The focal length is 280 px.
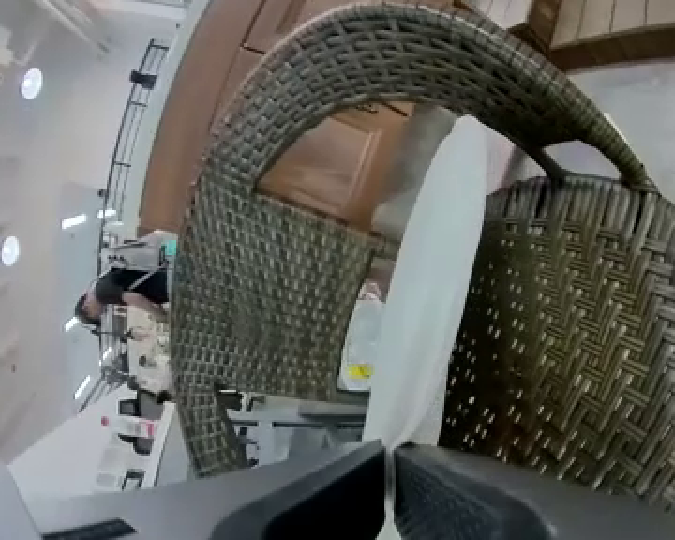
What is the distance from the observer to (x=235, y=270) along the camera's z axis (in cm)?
38.7

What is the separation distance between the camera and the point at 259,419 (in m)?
0.953

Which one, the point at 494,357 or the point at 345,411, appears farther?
the point at 345,411

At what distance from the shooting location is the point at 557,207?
6.49 inches

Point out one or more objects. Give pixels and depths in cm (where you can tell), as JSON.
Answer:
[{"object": "wicker chair", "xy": [629, 342], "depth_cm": 9.9}, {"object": "cushion", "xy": [430, 267]}]

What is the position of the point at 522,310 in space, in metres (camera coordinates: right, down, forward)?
(0.130, 0.026, 0.172)

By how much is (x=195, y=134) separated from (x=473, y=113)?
0.378 metres

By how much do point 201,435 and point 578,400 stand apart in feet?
1.441

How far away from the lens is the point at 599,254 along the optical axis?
0.129 metres

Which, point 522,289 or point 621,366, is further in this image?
point 522,289

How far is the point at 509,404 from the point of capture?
159mm

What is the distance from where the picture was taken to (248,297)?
390 mm

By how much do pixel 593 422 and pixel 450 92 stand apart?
0.770 ft

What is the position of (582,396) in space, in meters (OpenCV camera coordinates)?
(0.139, 0.071, 0.115)

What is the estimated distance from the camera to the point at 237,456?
34.2cm

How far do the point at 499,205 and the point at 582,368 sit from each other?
0.489ft

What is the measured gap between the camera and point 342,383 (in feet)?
1.333

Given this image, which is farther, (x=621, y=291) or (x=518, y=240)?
(x=518, y=240)
